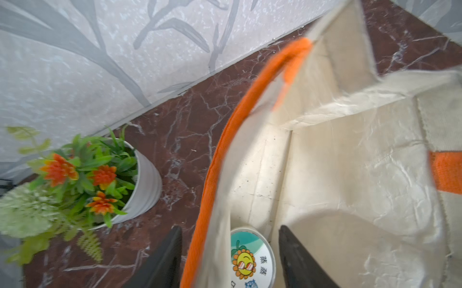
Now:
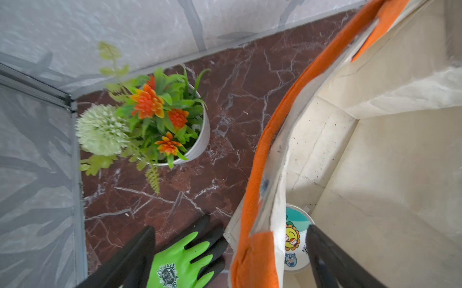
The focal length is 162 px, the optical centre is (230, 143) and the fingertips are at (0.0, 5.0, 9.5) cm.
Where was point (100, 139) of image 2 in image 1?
[21, 219]
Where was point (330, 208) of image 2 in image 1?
[286, 219]
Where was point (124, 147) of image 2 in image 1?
[53, 220]
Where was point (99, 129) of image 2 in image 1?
[19, 209]
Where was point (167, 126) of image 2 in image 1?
[86, 186]
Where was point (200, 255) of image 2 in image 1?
out of view
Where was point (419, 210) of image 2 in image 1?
[352, 203]
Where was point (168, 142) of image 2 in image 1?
[100, 201]
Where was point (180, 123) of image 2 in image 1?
[108, 179]
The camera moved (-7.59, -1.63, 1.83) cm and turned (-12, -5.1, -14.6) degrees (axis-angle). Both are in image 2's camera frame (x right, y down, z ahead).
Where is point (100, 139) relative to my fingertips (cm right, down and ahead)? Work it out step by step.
Match in image 1: (21, 219)
Lens distortion: small
Without the rotation = (21, 219) rotated by (12, 5.1, 14.6) degrees = (56, 131)
Shift in x = 56 - 100 = -44 px
Pixels from centre = 56 - 230 = -174 px
Depth = (focal length * move right - pixels from centre * move ahead) / shift = (162 * (-7.59) - (-174) * 1.83) / (-44) = (-1229.58 - (-318.42)) / (-44) = -911.16 / (-44) = 20.7 cm
Right of the camera = (x - centre x) * depth / focal length = (100 - 230) * 20.7 / 162 = -16.6 cm
Down from the camera = (y - centre y) * depth / focal length = (139 - 143) * 20.7 / 162 = -0.5 cm
Offset = (right, down, depth) - fingertips = (-16.6, -0.5, 20.7) - (0.0, 5.0, 9.5) = (-16.6, -5.5, 11.2) cm
Between the fingers? no
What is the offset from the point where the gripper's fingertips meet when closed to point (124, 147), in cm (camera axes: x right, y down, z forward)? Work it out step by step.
Match in image 1: (53, 220)
Lens distortion: small
Without the rotation = (53, 220) rotated by (12, 5.1, 14.6) degrees = (81, 139)
Shift in x = 81 - 124 = -43 px
Pixels from centre = 81 - 230 = -149 px
Depth = (focal length * move right - pixels from centre * move ahead) / shift = (162 * (-7.59) - (-149) * 1.83) / (-43) = (-1229.58 - (-272.67)) / (-43) = -956.91 / (-43) = 22.3 cm
Right of the camera = (x - centre x) * depth / focal length = (124 - 230) * 22.3 / 162 = -14.6 cm
Down from the camera = (y - centre y) * depth / focal length = (147 - 143) * 22.3 / 162 = 0.6 cm
Offset = (right, down, depth) - fingertips = (-14.6, 0.6, 22.3) - (0.0, 5.0, 9.5) = (-14.6, -4.4, 12.8) cm
Between the fingers? no
